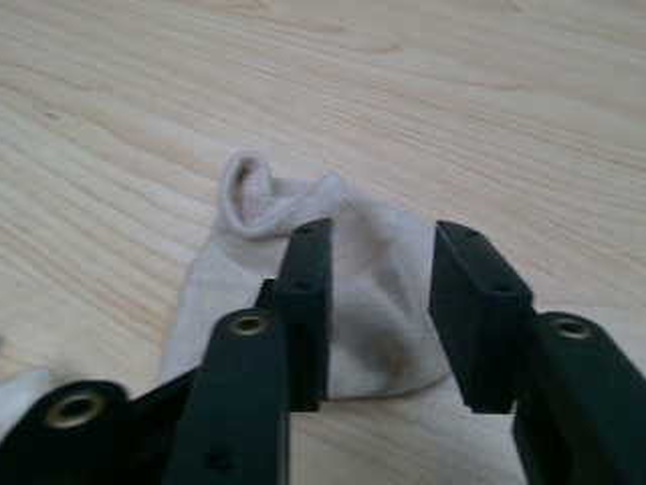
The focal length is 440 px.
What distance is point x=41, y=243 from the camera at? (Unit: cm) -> 17.1 cm
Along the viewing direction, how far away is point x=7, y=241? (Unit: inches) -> 6.8 in
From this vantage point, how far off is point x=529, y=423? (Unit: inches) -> 2.6 in
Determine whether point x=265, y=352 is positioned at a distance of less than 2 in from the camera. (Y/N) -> N
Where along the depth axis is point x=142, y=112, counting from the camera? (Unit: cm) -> 20.4 cm
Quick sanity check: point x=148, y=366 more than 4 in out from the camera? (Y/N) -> Y
